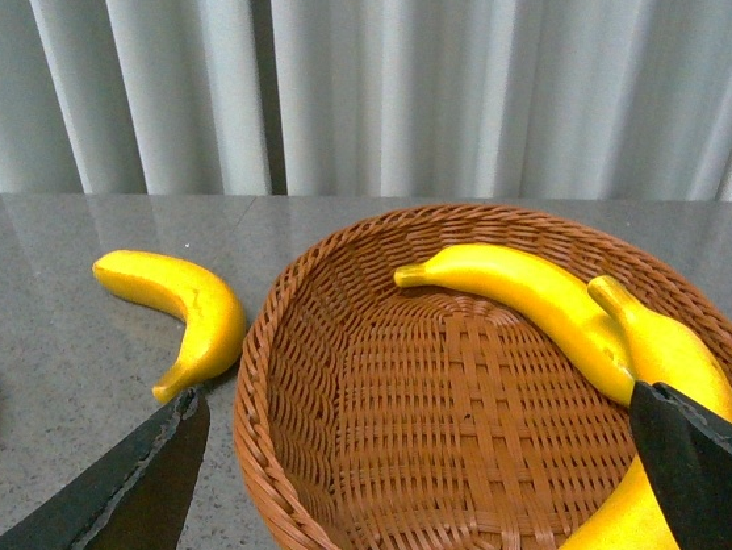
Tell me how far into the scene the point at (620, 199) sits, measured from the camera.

Estimated at 24.9in.

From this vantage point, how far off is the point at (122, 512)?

Estimated at 2.7in.

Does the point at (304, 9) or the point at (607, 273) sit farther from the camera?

I'd go with the point at (304, 9).

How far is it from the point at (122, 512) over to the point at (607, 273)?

Estimated: 14.1in.

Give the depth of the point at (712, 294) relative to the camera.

Approximately 17.1in.

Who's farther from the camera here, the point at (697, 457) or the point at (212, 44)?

The point at (212, 44), by depth.

